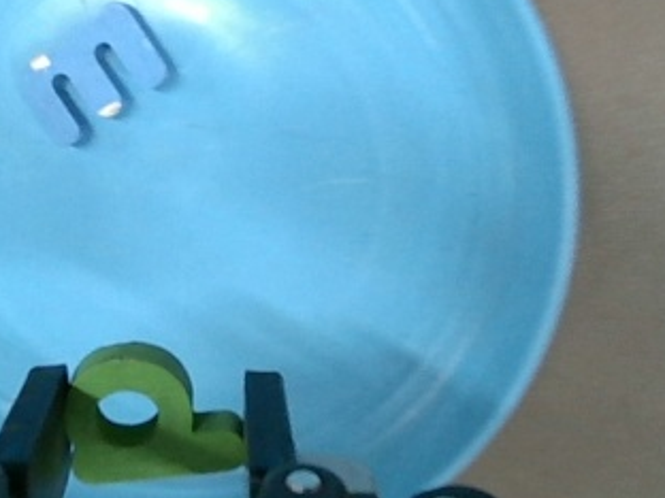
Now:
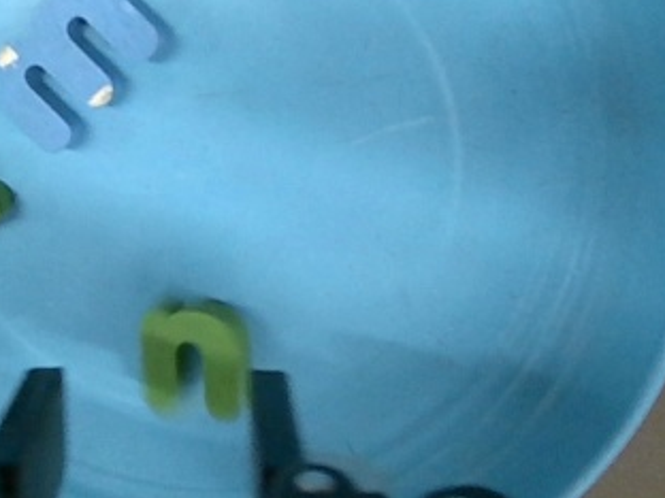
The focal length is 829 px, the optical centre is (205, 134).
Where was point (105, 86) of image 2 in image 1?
[114, 101]
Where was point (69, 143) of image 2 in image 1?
[75, 142]
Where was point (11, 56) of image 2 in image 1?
[44, 62]
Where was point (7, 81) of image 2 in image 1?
[36, 82]
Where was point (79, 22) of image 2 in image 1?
[105, 47]
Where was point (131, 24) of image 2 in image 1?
[146, 57]
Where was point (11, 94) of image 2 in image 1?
[37, 93]
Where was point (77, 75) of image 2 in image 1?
[94, 88]
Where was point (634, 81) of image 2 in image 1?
[523, 180]
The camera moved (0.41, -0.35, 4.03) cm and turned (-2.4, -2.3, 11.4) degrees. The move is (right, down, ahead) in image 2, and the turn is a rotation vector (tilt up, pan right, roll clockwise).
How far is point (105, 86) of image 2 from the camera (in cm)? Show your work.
Match in image 1: (114, 101)
Lens distortion: small
Corrected for the turn = (114, 101) rotated by (2.4, 2.3, -11.4) degrees = (139, 82)
Shift in x = 139 - 105 = 34 px
Pixels from centre = 139 - 205 = -66 px
Depth = (focal length * move right - pixels from centre * move ahead) / shift = (829 * 0.41 - (-66) * 4.03) / 34 = (339.89 - (-265.98)) / 34 = 605.87 / 34 = 17.8 cm
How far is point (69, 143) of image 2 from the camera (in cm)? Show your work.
Match in image 1: (75, 142)
Lens distortion: small
Corrected for the turn = (75, 142) rotated by (2.4, 2.3, -11.4) degrees = (109, 130)
Shift in x = 109 - 69 = 40 px
Pixels from centre = 109 - 205 = -96 px
Depth = (focal length * move right - pixels from centre * move ahead) / shift = (829 * 0.41 - (-96) * 4.03) / 40 = (339.89 - (-386.88)) / 40 = 726.77 / 40 = 18.2 cm
